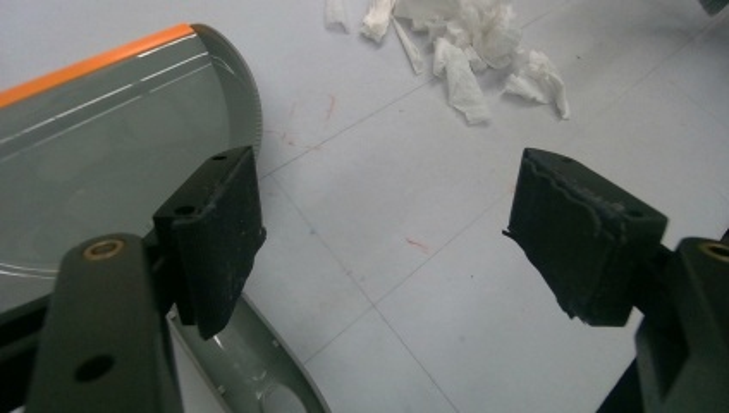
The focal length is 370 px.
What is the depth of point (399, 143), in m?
0.23
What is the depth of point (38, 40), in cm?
21.8
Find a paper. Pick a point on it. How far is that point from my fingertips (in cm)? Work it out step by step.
Where the fingertips would meet: pixel (381, 190), depth ≈ 10.8 cm
Paper: pixel (535, 83), depth ≈ 26.5 cm
Ahead = object depth − fingertip depth = 26.5 − 10.8 = 15.7 cm
Right of the fingertips ≈ 11.7 cm
Down from the fingertips ≈ -8.3 cm
Distance = √(ahead² + right² + down²) = √(15.7² + 11.7² + (-8.3)²) = 21.3 cm
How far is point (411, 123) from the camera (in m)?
0.24
